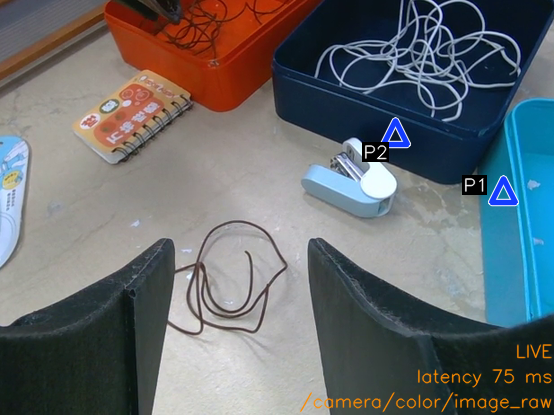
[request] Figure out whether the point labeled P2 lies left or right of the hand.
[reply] right
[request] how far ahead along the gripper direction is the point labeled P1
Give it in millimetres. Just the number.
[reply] 86
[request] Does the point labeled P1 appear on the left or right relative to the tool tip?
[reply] right
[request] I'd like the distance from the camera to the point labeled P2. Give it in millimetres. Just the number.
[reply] 297
